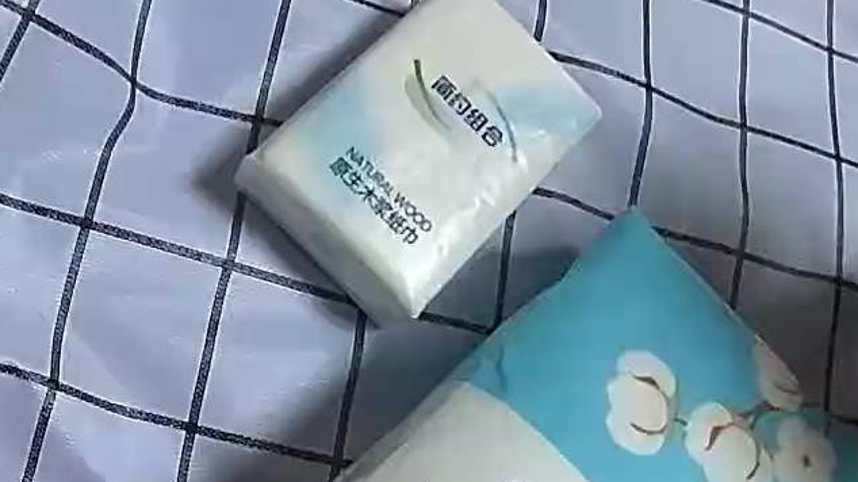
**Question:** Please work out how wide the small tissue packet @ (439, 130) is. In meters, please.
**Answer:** 0.049

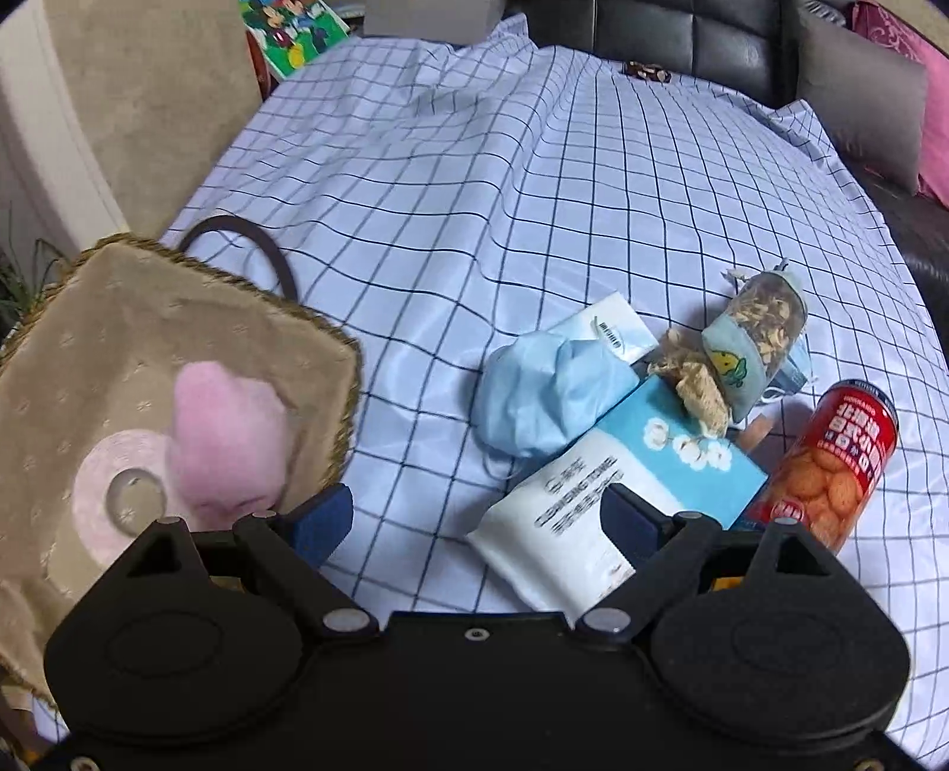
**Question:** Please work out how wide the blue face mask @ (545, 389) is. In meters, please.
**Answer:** 0.092

